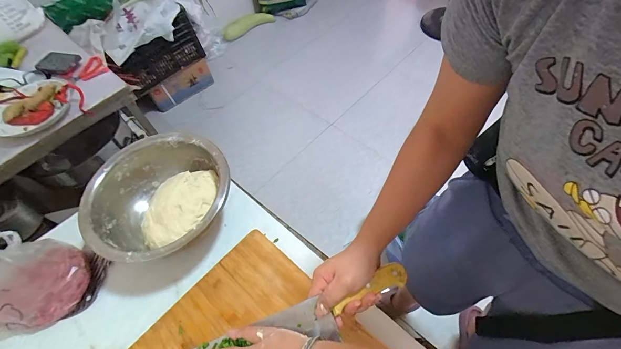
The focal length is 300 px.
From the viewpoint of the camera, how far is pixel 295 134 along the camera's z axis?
166.9 cm

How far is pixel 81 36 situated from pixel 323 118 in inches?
54.05

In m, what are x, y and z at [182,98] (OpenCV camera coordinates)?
(-0.853, -0.510, 2.004)

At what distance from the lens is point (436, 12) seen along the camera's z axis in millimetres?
2068

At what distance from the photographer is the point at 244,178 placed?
1.559 metres

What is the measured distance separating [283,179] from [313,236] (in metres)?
0.354

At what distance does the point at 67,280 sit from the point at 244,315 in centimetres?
34.0

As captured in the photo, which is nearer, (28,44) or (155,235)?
(155,235)

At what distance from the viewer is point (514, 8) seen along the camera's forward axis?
0.225m

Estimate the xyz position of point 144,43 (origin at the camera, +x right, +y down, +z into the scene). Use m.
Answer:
(-0.882, -0.695, 1.594)

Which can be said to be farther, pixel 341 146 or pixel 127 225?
pixel 341 146

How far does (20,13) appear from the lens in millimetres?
1087

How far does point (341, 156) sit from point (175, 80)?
1172 millimetres

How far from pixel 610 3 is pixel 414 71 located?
1961mm

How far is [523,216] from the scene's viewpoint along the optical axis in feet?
1.099

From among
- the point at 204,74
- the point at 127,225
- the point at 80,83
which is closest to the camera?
the point at 127,225

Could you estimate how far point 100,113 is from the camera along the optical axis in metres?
0.877

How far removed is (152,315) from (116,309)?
70 mm

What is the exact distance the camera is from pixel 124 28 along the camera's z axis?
172.6 centimetres

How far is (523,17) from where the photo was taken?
0.729 feet

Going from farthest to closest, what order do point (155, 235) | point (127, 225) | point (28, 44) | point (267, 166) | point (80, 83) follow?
point (267, 166) → point (28, 44) → point (80, 83) → point (127, 225) → point (155, 235)

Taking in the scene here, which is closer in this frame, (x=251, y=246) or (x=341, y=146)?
(x=251, y=246)

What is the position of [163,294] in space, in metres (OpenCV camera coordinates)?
(-0.279, 0.228, 0.571)
